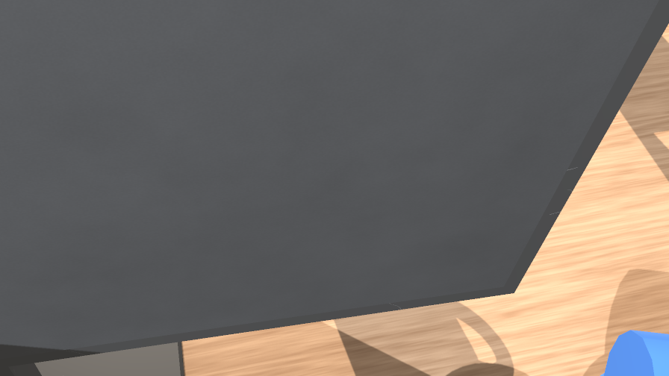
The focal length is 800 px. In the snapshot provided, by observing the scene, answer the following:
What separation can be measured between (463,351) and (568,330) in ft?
0.26

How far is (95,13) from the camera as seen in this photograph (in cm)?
21.7

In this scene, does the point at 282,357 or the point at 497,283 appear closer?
the point at 497,283

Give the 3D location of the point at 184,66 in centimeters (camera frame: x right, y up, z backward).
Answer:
(-4.5, 3.6, -24.0)

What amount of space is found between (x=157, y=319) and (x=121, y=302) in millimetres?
26

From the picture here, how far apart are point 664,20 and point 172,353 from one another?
0.37 metres

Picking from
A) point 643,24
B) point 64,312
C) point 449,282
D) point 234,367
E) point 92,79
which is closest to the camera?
point 92,79

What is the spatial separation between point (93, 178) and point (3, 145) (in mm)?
33

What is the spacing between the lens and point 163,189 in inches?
11.41

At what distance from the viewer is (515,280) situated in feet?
1.36

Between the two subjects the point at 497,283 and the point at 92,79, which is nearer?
the point at 92,79

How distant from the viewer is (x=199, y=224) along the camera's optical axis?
1.029ft

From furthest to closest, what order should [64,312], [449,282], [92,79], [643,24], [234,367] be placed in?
[234,367] → [449,282] → [64,312] → [643,24] → [92,79]

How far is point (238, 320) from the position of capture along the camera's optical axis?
1.283 feet

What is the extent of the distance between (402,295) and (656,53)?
1.465ft

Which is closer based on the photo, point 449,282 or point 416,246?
point 416,246

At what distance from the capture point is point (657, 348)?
0.42 meters

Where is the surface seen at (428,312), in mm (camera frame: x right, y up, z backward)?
(66, -87, -560)

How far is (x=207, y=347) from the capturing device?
0.53 metres

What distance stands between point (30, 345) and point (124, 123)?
0.17 meters

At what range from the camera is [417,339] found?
0.55 meters

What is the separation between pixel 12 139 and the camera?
0.827 feet

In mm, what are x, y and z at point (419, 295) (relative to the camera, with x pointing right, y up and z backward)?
(43, -55, -408)
